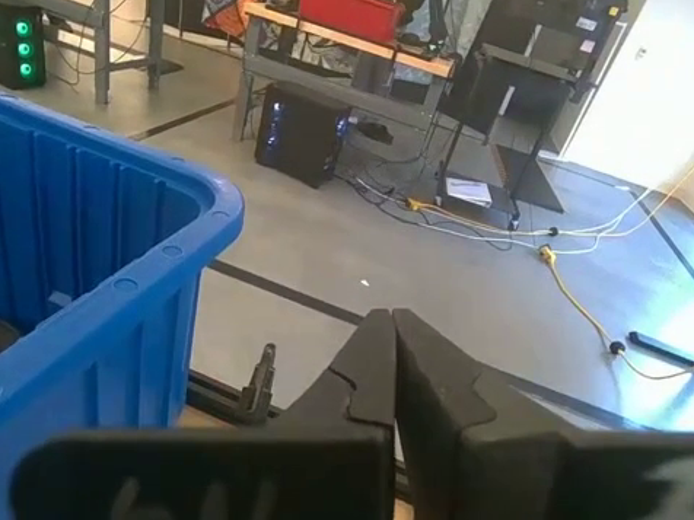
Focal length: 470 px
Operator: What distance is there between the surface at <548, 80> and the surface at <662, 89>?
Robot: 2537 millimeters
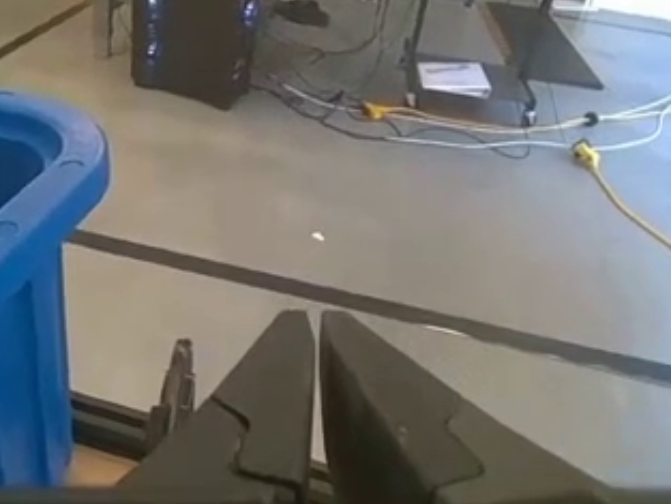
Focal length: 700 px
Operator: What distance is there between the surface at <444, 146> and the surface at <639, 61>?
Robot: 2088 millimeters
